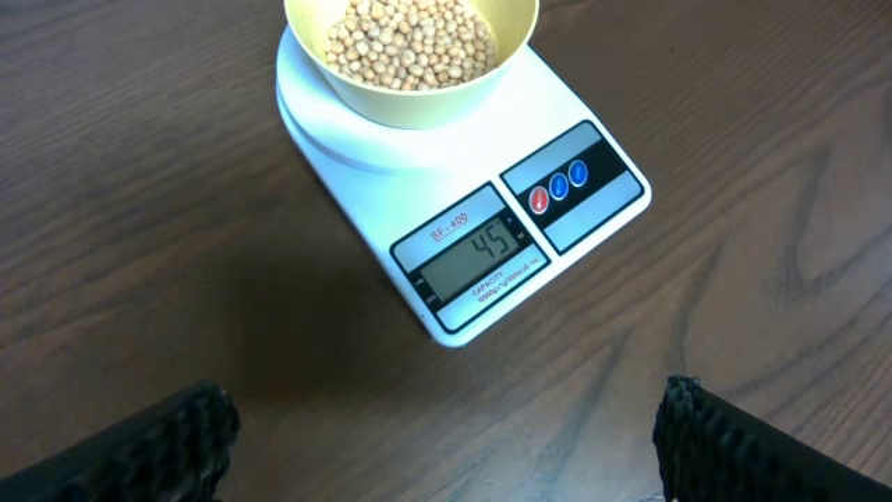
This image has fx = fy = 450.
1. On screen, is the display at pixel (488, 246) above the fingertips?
Yes.
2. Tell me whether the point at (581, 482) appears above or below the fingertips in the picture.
Below.
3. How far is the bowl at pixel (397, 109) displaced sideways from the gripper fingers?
Left by 2.3 cm.
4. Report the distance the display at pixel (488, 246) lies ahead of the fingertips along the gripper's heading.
About 14.5 cm.
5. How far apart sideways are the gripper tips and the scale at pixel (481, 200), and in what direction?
Right by 1.8 cm.
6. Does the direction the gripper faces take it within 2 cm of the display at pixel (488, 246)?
No.
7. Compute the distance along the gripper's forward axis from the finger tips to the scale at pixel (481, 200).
About 16.2 cm.
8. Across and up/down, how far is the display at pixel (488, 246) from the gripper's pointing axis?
Right by 2.1 cm, down by 3.1 cm.
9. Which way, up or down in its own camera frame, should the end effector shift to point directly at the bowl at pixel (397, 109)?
Up.
